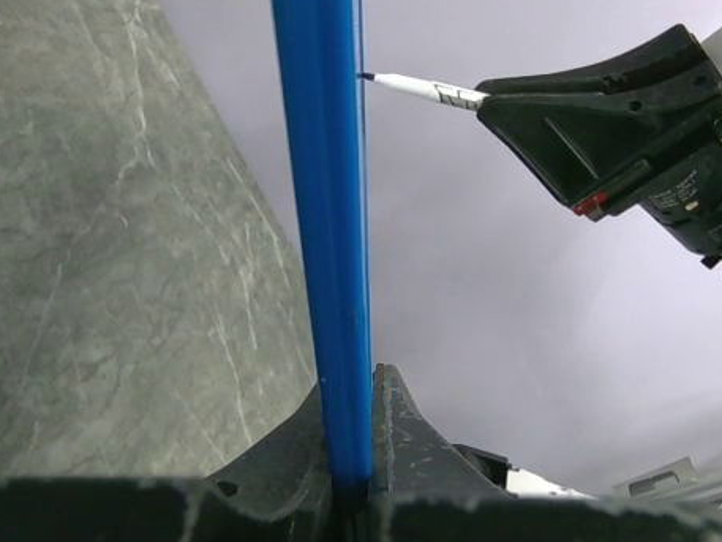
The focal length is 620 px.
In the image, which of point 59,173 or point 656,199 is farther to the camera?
point 59,173

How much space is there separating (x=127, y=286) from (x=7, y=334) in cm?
10.7

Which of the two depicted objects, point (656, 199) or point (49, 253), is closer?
point (656, 199)

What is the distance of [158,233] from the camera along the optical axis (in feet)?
1.632

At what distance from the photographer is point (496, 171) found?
2.280 feet

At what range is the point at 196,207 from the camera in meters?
0.567

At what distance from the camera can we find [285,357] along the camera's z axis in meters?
0.587

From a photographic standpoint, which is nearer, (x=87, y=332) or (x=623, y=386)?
(x=87, y=332)

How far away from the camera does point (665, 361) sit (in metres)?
0.716

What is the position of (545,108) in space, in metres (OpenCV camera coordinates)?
(0.097, -0.085, 0.323)

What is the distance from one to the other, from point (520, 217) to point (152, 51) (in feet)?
1.389

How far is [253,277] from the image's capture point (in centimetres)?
60.4

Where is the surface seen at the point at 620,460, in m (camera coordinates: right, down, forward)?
(0.332, 0.243, 0.762)

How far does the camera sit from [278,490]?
0.248 feet

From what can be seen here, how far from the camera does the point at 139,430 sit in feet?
1.255

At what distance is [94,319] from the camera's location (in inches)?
15.43

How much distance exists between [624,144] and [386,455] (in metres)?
0.291

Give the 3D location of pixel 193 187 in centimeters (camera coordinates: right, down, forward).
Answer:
(-15.3, -7.6, 57.9)

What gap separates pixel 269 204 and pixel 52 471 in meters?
0.438

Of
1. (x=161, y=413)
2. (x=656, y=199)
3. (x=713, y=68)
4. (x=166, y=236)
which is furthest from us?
(x=166, y=236)

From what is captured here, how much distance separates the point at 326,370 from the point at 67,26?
0.533 metres

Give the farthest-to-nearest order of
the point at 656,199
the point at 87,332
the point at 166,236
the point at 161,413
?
the point at 166,236
the point at 161,413
the point at 87,332
the point at 656,199

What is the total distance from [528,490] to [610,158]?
26.6cm
